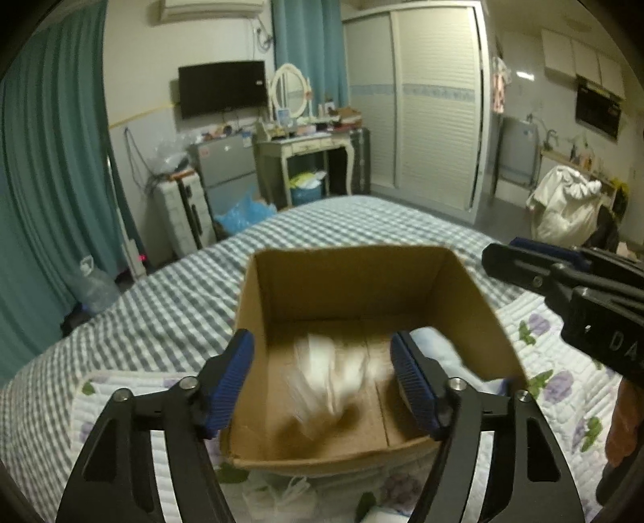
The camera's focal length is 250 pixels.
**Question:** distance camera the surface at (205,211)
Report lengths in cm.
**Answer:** 145 centimetres

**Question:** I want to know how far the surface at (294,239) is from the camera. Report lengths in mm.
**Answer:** 450 millimetres

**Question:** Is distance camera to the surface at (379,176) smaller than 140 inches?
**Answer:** Yes

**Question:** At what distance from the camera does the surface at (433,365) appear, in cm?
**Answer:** 9 centimetres

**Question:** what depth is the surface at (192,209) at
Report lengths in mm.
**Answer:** 1372 millimetres

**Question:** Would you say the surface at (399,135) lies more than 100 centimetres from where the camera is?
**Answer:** Yes

